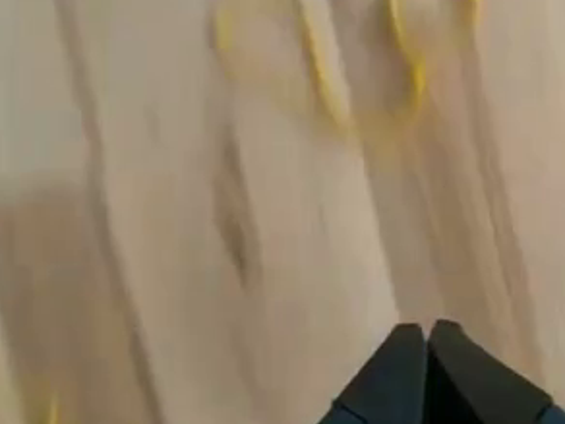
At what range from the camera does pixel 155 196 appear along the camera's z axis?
0.23 m

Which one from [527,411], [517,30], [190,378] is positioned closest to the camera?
[527,411]

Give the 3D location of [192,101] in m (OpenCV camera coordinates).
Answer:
(-0.031, -0.039, 0.231)

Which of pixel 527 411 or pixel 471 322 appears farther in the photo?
pixel 471 322

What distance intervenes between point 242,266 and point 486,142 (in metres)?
0.10

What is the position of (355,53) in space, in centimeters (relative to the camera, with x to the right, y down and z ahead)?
(2.8, -5.9, 23.7)

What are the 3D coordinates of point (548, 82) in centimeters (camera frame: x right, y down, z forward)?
(10.6, -5.2, 24.1)

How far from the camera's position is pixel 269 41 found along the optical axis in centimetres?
23.5

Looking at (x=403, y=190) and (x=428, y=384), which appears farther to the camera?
(x=403, y=190)

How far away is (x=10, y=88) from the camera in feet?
0.75

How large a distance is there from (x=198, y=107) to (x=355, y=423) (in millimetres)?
178

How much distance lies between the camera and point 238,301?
22.4 centimetres

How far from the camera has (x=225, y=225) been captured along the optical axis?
227 mm

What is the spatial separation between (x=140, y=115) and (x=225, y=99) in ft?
0.10

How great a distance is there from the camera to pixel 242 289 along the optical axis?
225mm

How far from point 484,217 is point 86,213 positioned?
0.14m

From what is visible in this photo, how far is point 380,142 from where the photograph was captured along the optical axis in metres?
0.23

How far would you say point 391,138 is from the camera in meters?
0.23

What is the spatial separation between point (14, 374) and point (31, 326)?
0.054ft

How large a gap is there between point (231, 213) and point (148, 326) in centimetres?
4.8

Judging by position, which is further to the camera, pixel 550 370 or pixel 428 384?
pixel 550 370

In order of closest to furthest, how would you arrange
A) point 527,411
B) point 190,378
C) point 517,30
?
1. point 527,411
2. point 190,378
3. point 517,30

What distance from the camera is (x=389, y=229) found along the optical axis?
9.08 inches
